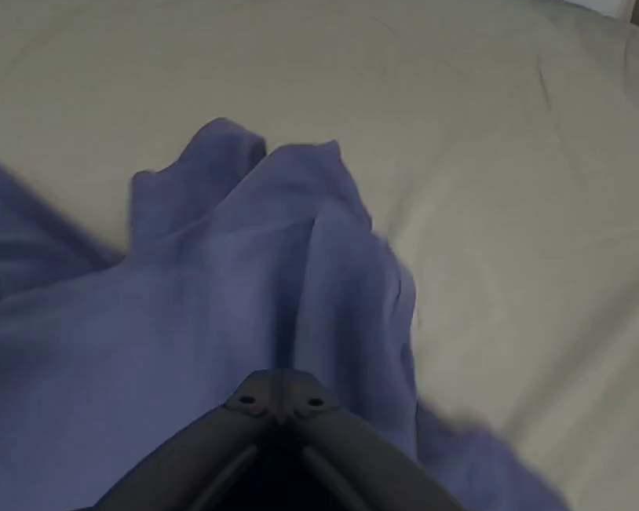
Q1. what depth is pixel (166, 82) at
Measure in mm. Roughly is fine. Just the number.
A1. 429

Q2. what depth is pixel (610, 308) at
Measure in mm. Roughly is fine. Just the number.
A2. 284

Q3. what depth is pixel (510, 460) at
Measure in mm. Roughly is fine. Just the number.
A3. 212

Q4. what depth is pixel (347, 20) at
Measure in mm. Roughly is fine. Just the number.
A4. 571

Q5. what depth is pixel (17, 180) at
Measure in mm. Roughly is fine. Just the number.
A5. 313

Q6. what depth is pixel (504, 152) at
Measure in mm. Roughly is fine. Just the number.
A6. 388

Q7. Say the depth of pixel (516, 193). Measure in mm. Roughly is fine. Just the number.
A7. 352

